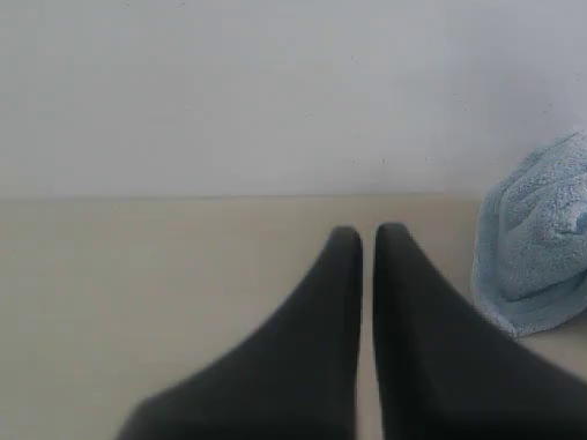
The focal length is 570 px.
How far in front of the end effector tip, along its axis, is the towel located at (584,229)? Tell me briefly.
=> The towel located at (584,229): 32 cm.
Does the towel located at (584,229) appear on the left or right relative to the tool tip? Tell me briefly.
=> Looks like right.
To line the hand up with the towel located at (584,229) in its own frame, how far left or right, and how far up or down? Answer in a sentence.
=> Go 18 cm to the right and 16 cm down.
